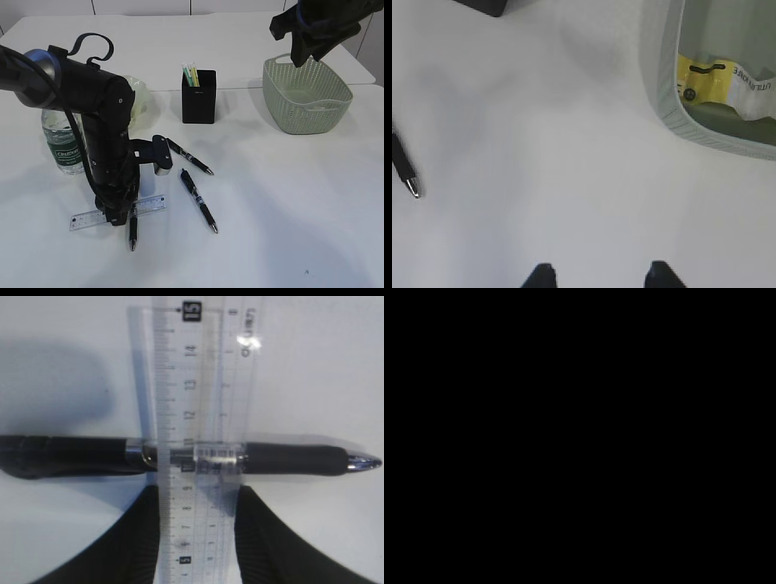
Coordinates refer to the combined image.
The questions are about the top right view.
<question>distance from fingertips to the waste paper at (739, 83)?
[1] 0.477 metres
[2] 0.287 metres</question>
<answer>2</answer>
